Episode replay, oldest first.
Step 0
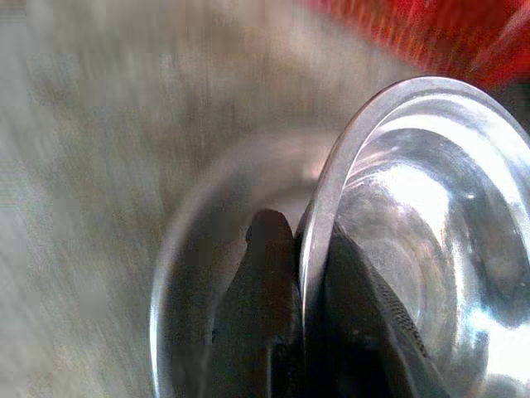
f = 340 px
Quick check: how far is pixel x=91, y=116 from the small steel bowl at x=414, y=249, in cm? Looks like 15.2 cm.
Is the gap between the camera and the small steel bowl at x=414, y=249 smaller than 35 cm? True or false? true
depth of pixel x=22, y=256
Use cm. Roughly 11.4 cm.
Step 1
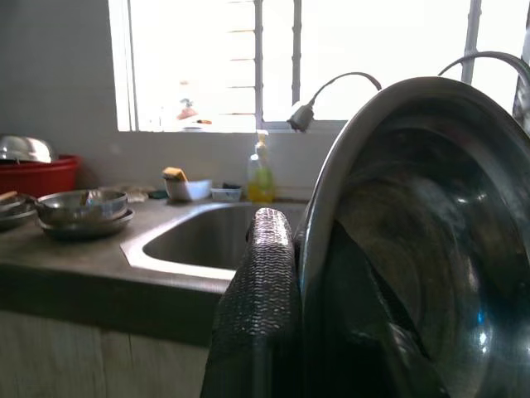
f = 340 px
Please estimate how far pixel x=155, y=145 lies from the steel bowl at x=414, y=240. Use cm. Best guess: 100.2 cm.
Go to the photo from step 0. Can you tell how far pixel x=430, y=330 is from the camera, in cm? Somewhere near 14.2 cm.
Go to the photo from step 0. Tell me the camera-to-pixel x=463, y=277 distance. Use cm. It's 14.8 cm away.
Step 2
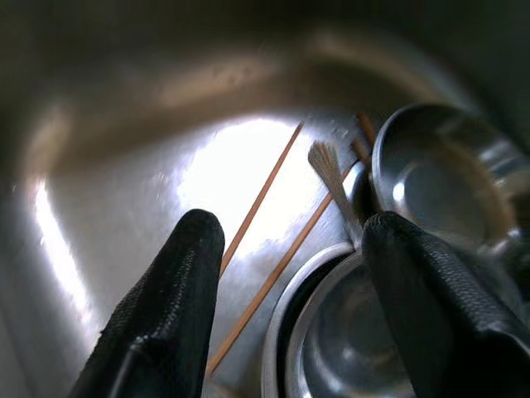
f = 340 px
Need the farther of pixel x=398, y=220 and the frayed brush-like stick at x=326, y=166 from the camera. The frayed brush-like stick at x=326, y=166 is the more distant one.
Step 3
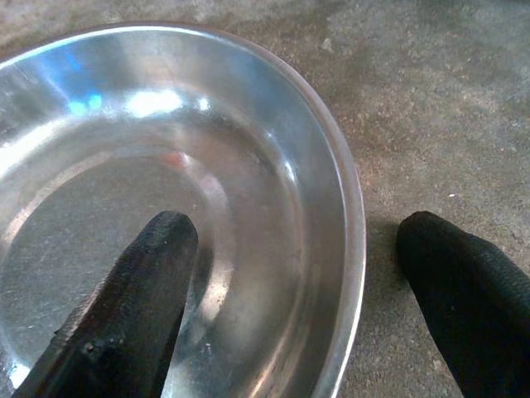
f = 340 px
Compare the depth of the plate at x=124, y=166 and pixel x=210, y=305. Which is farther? The farther one is the plate at x=124, y=166.
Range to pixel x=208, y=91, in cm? That's 13.6 cm.
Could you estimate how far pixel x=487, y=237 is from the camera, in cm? I'd say 10.4 cm.
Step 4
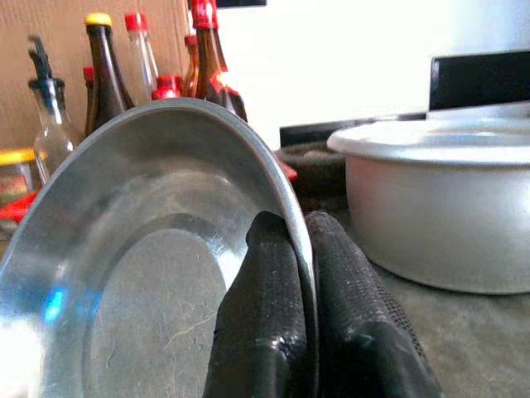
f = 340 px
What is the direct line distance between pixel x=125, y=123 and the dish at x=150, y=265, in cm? Roughly 6.5 cm in a straight line.
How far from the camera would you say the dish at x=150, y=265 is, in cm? 15.6 cm.
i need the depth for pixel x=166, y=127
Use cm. Maybe 13.9 cm.
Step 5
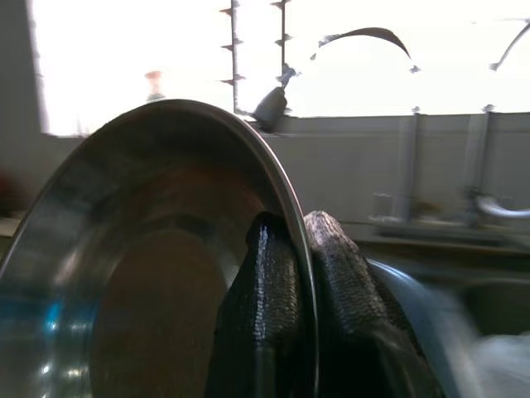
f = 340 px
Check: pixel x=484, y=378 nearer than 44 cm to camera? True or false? true
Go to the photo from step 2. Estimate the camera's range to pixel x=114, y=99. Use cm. The depth is 25.4 cm.
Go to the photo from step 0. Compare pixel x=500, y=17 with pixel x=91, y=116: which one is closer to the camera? Pixel x=91, y=116.
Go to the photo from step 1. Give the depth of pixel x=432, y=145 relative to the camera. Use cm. Looks like 14.4 cm.
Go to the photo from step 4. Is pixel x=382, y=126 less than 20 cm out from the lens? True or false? false
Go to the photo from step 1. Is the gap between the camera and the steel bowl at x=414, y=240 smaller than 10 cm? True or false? false
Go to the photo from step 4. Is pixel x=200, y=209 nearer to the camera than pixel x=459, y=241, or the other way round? The nearer one is pixel x=200, y=209.
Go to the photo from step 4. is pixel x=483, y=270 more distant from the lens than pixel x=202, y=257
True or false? true
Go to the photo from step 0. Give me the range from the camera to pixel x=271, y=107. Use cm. Close to 19.1 cm.
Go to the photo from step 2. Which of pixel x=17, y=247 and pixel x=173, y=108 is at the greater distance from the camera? I think pixel x=173, y=108.
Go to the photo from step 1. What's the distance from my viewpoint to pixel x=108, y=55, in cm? About 104.2 cm.
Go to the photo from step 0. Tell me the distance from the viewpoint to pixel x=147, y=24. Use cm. 18.5 cm.
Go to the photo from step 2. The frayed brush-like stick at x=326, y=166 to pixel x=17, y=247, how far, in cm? Around 23.1 cm, point to point.
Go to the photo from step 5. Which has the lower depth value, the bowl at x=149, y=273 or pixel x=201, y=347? Pixel x=201, y=347 sits closer.
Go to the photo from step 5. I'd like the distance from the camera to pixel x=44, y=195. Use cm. Depth: 16.1 cm.
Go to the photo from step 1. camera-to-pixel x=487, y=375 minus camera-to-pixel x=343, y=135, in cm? Something like 6.2 cm.
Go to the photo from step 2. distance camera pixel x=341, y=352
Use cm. 20.9 cm from the camera.
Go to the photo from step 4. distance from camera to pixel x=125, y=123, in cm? Roughly 14.1 cm.
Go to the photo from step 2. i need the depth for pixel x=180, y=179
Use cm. Its depth is about 25.7 cm.
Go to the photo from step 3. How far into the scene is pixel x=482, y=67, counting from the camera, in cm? The camera is 13.8 cm from pixel x=482, y=67.
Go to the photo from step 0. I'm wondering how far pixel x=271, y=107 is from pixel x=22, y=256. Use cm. Estimated: 13.5 cm.
